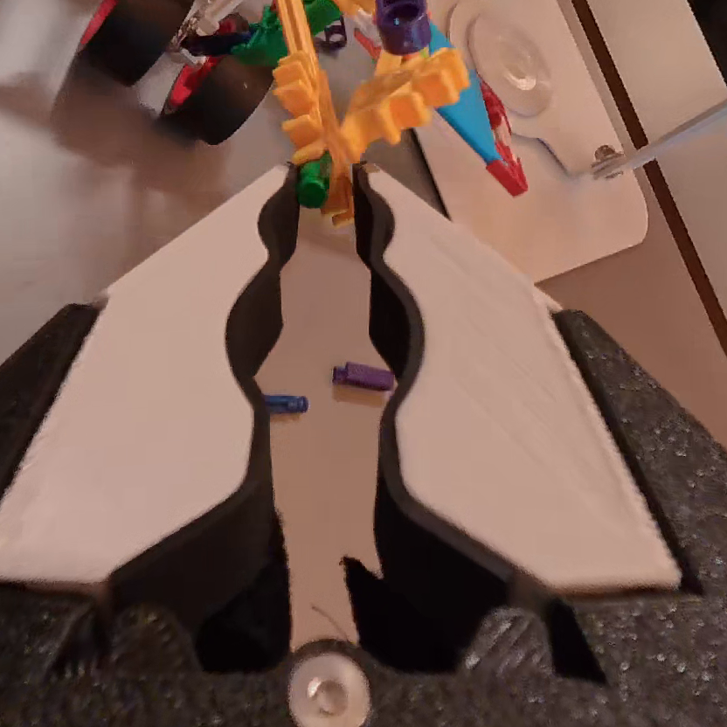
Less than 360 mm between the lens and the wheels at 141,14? Yes
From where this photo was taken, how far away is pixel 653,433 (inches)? I'd estimate 3.2 in.
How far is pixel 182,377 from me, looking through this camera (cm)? About 8.4 cm.
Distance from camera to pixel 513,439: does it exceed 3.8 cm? Yes
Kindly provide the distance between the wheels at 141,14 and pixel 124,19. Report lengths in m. Looks like 0.006 m.
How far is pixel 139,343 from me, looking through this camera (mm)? That's 88 mm.
